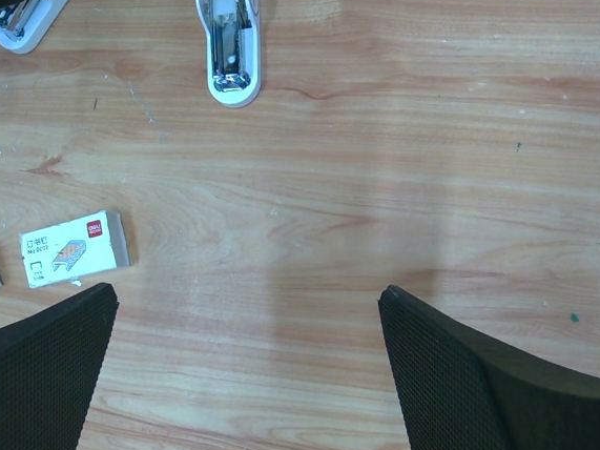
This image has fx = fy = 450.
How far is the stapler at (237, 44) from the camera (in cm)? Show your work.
Actual size ~ 2.7 cm
Opposite edges: (206, 46), (260, 43)
Size in the image = sqrt((260 - 206)**2 + (46 - 43)**2) = 54 px
Depth = focal length * actual size / size in the image = 450 * 2.7 / 54 = 22.5 cm
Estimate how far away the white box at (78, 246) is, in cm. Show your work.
Actual size ~ 5.8 cm
Opposite edges: (23, 260), (124, 236)
Size in the image = sqrt((124 - 23)**2 + (260 - 236)**2) = 104 px
Depth = focal length * actual size / size in the image = 450 * 5.8 / 104 = 25.1 cm
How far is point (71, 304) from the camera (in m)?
0.12
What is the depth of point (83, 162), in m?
0.26
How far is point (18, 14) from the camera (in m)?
0.26
